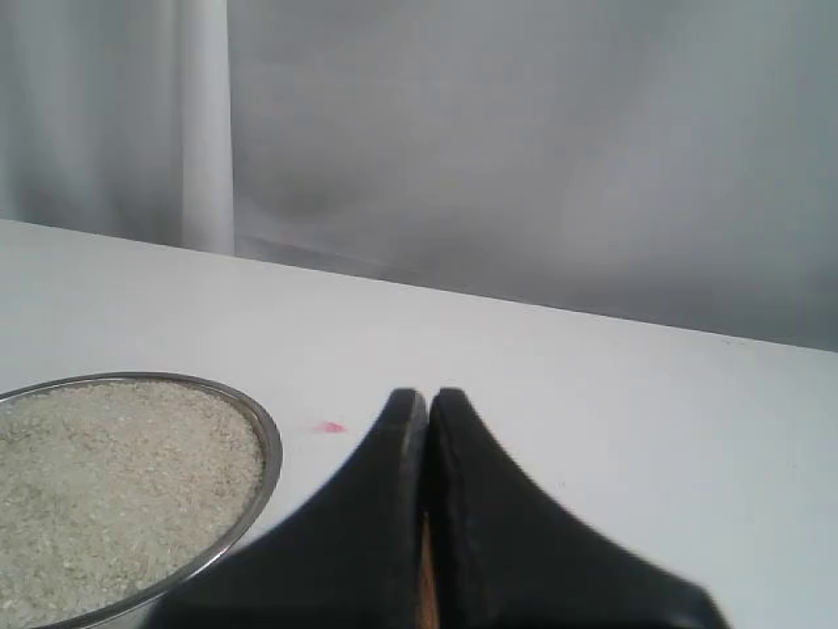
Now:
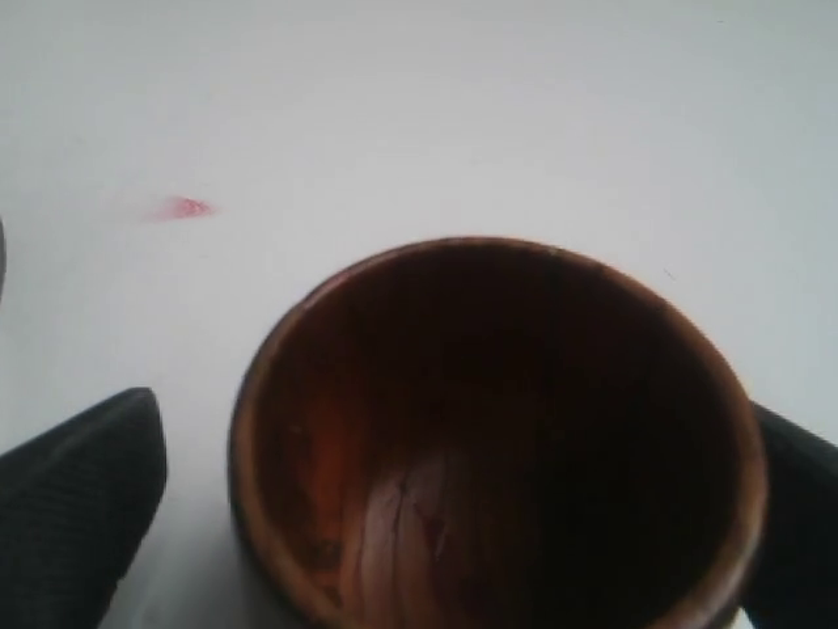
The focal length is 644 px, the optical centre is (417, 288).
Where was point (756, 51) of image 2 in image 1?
[638, 371]
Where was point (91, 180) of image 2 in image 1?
[284, 410]
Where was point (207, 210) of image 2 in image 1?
[343, 429]
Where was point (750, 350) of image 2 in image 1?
[591, 516]
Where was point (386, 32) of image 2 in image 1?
[433, 342]
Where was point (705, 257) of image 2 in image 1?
[581, 474]
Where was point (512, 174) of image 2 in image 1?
[492, 425]
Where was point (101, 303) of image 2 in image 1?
[295, 467]
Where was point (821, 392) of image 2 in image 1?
[619, 536]
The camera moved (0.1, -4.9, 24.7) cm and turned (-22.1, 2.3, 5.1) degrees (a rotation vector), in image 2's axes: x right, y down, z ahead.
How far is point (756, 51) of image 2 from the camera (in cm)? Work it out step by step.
Match in image 1: (638, 371)
Lens distortion: small
Corrected for the turn = (638, 371) rotated by (22.1, -2.3, -5.1) degrees = (611, 100)
Disparity in x = 611 − 756 = -145 px
Pixels from centre = 611 − 417 = 194 px
Depth = (focal length × move right − pixels from centre × move ahead) / disparity = (644 × 0.1 − 194 × 24.7) / (-145) = (64.4 − 4791.8) / (-145) = -4727.4 / (-145) = 32.6 cm
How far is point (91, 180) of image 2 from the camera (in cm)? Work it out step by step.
Match in image 1: (284, 410)
Lens distortion: small
Corrected for the turn = (284, 410) rotated by (22.1, -2.3, -5.1) degrees = (257, 171)
Disparity in x = 257 − 91 = 166 px
Pixels from centre = 257 − 417 = -160 px
Depth = (focal length × move right − pixels from centre × move ahead) / disparity = (644 × 0.1 − (-160) × 24.7) / 166 = (64.4 − (-3952)) / 166 = 4016.4 / 166 = 24.2 cm
